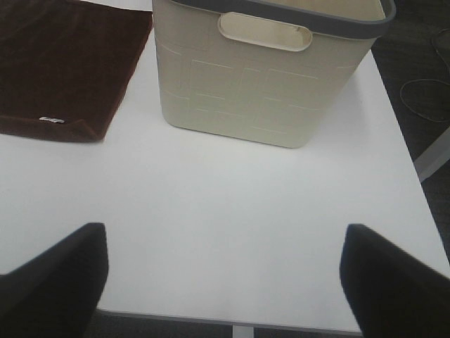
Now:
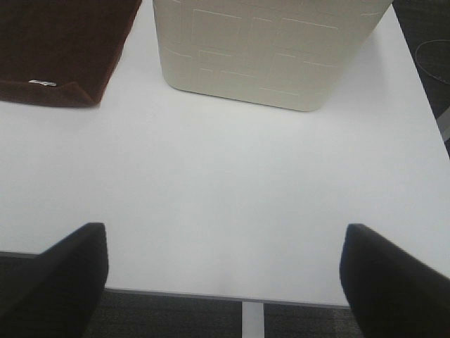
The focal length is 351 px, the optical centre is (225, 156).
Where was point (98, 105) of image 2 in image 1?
[102, 141]
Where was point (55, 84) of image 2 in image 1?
[63, 121]
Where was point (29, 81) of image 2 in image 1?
[40, 118]
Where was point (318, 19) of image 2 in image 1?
[301, 70]
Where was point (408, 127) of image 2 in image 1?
[387, 163]
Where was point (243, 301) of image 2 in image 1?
[235, 325]
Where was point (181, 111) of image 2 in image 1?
[178, 146]
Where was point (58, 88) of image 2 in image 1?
[66, 125]
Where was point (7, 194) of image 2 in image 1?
[16, 222]
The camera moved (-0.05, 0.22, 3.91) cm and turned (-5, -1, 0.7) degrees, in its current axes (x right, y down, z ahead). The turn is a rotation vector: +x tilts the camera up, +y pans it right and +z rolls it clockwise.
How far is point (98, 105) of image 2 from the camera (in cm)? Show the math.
Same point in image 1: (102, 141)
Lens distortion: small
With the camera's turn undone = (102, 141) rotated by (5, 1, -0.7) degrees = (108, 112)
Shift in x = 108 − 98 = 10 px
Pixels from centre = 108 − 225 = -117 px
Depth = (focal length × move right − pixels from centre × move ahead) ÷ shift = (351 × (-0.05) − (-117) × 3.91) ÷ 10 = (-17.55 − (-457.47)) ÷ 10 = 439.92 ÷ 10 = 44.0 cm
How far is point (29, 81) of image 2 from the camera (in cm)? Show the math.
Same point in image 1: (40, 118)
Lens distortion: small
With the camera's turn undone = (40, 118) rotated by (5, 1, -0.7) degrees = (45, 89)
Shift in x = 45 − 29 = 16 px
Pixels from centre = 45 − 225 = -180 px
Depth = (focal length × move right − pixels from centre × move ahead) ÷ shift = (351 × (-0.05) − (-180) × 3.91) ÷ 16 = (-17.55 − (-703.8)) ÷ 16 = 686.25 ÷ 16 = 42.9 cm
